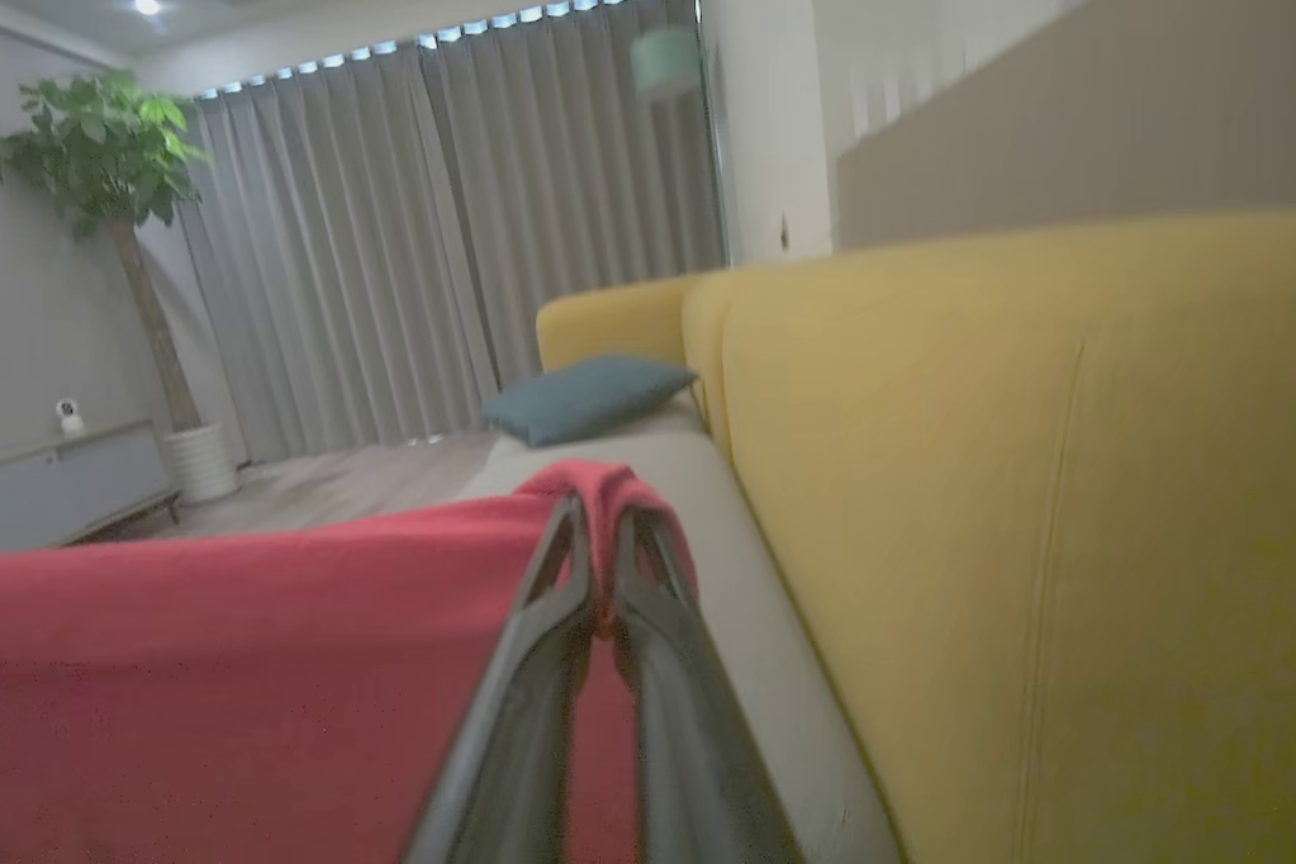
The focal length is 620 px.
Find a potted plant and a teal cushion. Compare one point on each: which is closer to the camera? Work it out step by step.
Potted plant: at (105, 148), depth: about 263.6 cm
Teal cushion: at (585, 399), depth: about 153.3 cm
Comparison: 153.3 < 263.6
Answer: teal cushion
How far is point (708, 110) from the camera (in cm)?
320.3
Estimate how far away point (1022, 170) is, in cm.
73.3
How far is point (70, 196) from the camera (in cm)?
263.0
